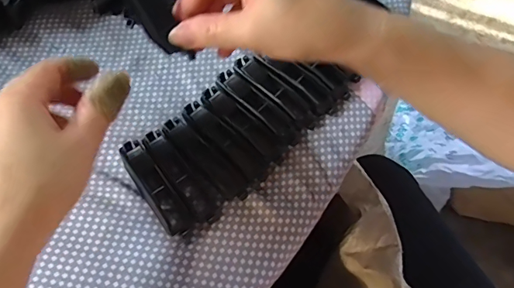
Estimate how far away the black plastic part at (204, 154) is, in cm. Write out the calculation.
Edge pixels: (166, 122), (246, 195)
Real size ≈ 7.6 cm
Apparent size = √((246 - 166)² + (195 - 122)²) = 108 px
Focal length ≈ 440 px
Distance from the camera = focal length · real size / apparent size = 440 · 7.6 / 108 = 31.0 cm
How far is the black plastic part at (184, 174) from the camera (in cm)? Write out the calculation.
Edge pixels: (149, 132), (217, 217)
Real size ≈ 7.5 cm
Apparent size = √((217 - 149)² + (217 - 132)²) = 109 px
Distance from the camera = focal length · real size / apparent size = 440 · 7.5 / 109 = 30.3 cm
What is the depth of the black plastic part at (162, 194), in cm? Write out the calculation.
Edge pixels: (125, 143), (186, 233)
Real size ≈ 7.4 cm
Apparent size = √((186 - 125)² + (233 - 143)²) = 109 px
Distance from the camera = focal length · real size / apparent size = 440 · 7.4 / 109 = 29.9 cm
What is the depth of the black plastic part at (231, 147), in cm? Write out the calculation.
Edge pixels: (187, 104), (263, 177)
Real size ≈ 7.6 cm
Apparent size = √((263 - 187)² + (177 - 104)²) = 105 px
Distance from the camera = focal length · real size / apparent size = 440 · 7.6 / 105 = 31.8 cm
